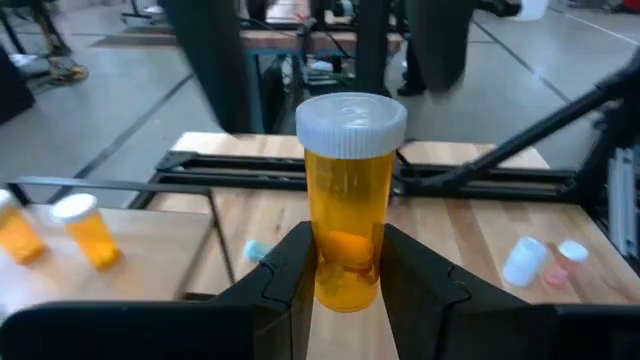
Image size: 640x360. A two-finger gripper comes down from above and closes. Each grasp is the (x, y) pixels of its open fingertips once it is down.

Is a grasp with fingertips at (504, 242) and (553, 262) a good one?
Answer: No

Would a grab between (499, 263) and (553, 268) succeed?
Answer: No

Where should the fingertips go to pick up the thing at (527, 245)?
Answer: [[500, 250], [549, 274]]

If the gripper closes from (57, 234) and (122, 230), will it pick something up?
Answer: Yes

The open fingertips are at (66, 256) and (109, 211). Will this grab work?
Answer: Yes

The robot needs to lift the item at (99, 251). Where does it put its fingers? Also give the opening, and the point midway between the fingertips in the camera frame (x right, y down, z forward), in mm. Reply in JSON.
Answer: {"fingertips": [[53, 249], [122, 216]], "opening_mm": 49, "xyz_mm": [-184, 40, 255]}

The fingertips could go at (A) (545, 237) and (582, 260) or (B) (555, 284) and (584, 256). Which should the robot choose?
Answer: B

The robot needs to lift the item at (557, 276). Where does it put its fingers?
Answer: [[545, 251], [586, 275]]

